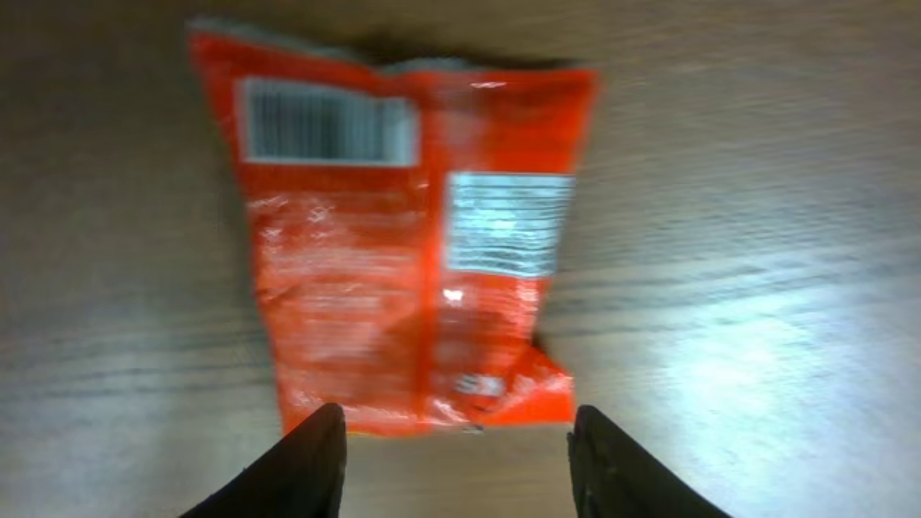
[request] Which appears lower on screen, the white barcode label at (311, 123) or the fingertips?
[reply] The fingertips
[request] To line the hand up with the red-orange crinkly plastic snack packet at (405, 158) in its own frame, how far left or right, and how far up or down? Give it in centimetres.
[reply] Left 1.6 cm, then up 4.0 cm
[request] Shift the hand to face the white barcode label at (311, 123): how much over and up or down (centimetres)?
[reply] Left 4.3 cm, then up 5.0 cm
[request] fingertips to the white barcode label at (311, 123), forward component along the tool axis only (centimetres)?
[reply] 6.9 cm
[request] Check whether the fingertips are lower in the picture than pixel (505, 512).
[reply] No
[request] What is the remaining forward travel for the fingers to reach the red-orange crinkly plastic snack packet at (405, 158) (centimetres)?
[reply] 6.6 cm
